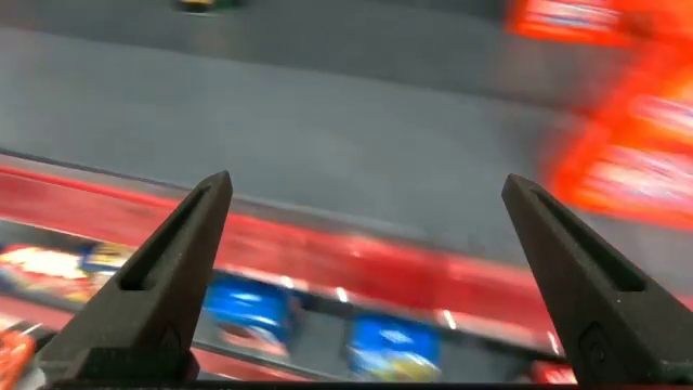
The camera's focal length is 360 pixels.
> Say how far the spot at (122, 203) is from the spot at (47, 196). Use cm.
Approx. 9.7 cm.
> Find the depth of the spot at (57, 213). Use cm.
Approx. 37.4 cm.
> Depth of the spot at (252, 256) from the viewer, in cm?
Approx. 30.6 cm.
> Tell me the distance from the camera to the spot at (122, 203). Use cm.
Approx. 35.2 cm.
